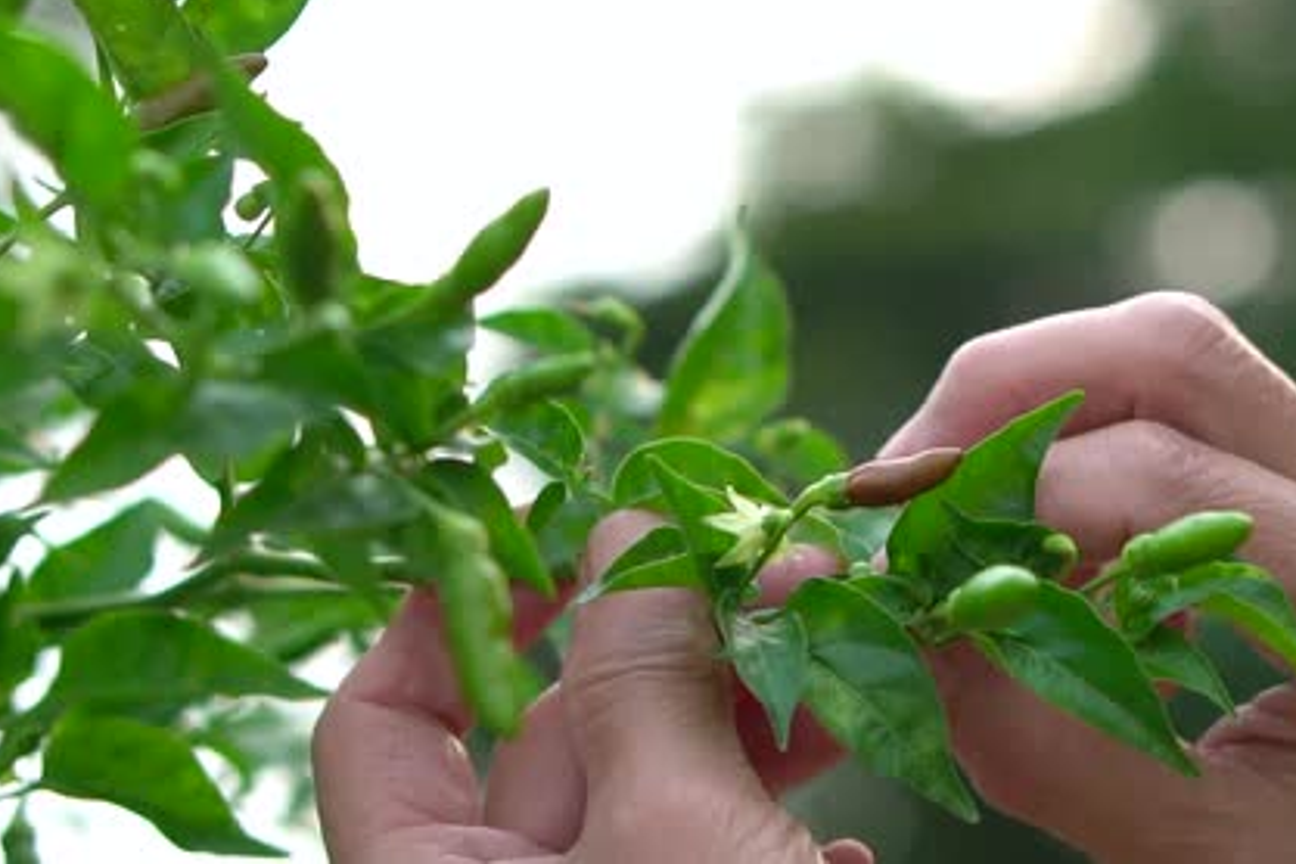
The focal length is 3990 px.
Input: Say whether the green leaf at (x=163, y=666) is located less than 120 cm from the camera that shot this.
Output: Yes
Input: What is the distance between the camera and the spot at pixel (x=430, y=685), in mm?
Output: About 793 mm from the camera.
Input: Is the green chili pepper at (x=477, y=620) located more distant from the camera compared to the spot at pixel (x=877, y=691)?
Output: No
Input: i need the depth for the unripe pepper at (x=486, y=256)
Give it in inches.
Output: Close to 25.1 in.
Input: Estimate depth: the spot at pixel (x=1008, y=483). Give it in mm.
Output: About 739 mm.
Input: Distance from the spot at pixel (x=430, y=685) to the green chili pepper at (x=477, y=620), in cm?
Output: Straight line: 19.1 cm.
